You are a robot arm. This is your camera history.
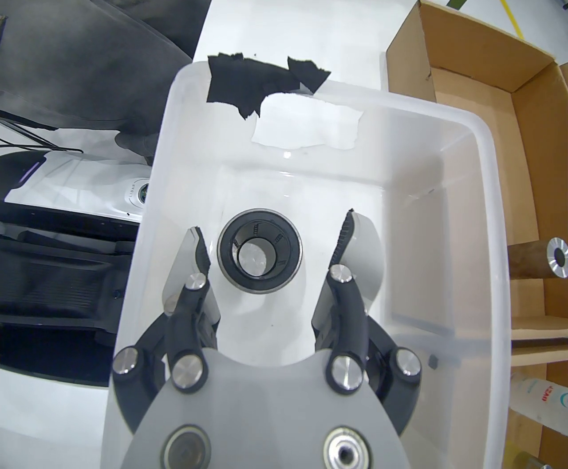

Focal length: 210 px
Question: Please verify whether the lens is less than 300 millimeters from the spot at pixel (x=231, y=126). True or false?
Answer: True

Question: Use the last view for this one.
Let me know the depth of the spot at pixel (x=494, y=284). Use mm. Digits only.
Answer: 108

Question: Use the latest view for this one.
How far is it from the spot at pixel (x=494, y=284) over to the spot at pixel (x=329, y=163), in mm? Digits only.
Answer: 144

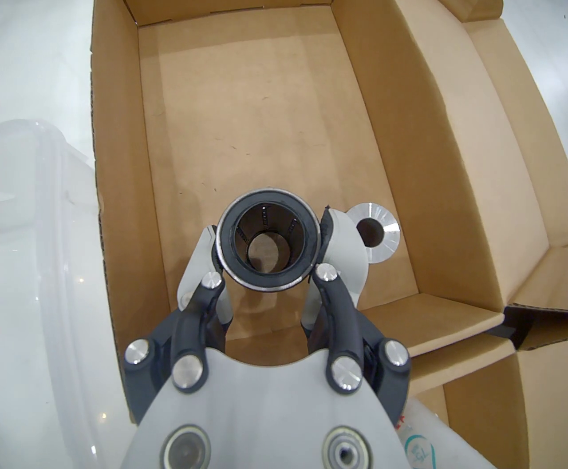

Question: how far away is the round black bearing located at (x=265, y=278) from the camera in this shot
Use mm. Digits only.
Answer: 100

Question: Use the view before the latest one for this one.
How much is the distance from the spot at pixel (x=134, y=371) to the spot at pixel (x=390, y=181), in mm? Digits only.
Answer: 231

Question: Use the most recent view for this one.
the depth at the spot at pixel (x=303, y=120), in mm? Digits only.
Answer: 190

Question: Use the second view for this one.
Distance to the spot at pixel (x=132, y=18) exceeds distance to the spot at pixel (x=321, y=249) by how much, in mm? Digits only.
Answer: 80

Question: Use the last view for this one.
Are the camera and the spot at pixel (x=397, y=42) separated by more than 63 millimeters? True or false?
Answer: True

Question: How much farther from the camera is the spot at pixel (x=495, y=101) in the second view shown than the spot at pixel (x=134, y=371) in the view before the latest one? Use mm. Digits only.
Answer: 149

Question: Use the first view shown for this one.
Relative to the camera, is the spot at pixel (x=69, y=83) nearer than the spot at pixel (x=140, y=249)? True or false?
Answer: False

